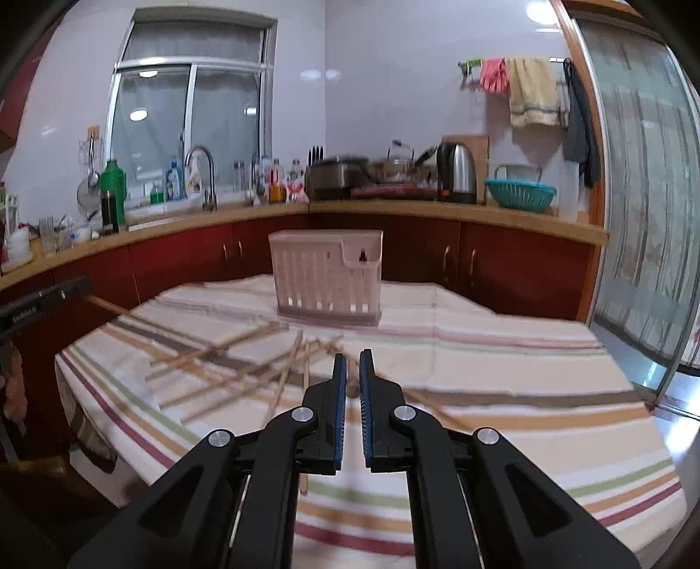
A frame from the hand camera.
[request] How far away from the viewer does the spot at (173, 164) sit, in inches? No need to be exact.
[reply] 44 inches
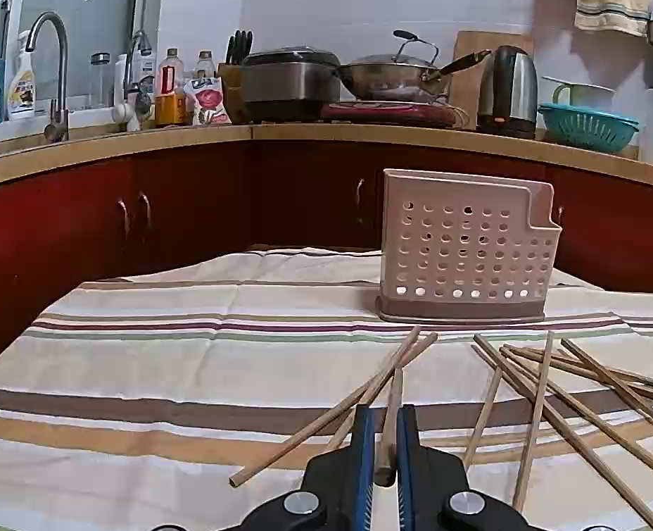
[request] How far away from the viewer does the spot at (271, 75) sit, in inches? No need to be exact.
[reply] 45 inches
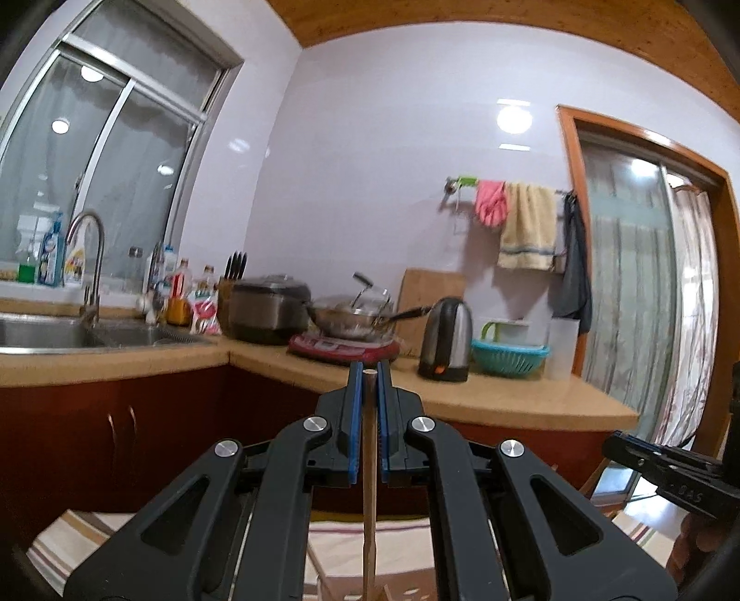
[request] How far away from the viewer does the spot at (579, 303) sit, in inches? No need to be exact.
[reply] 34 inches
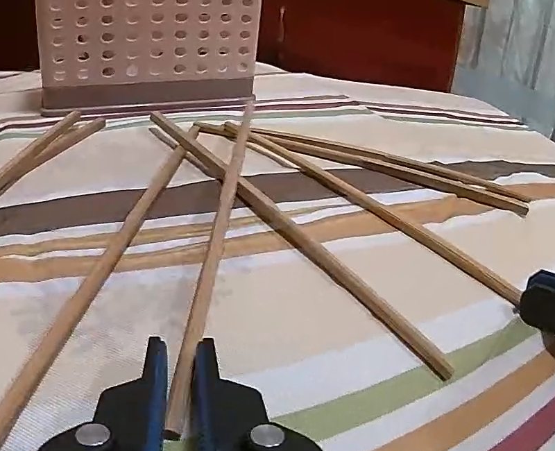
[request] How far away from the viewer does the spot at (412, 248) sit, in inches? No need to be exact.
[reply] 8 inches
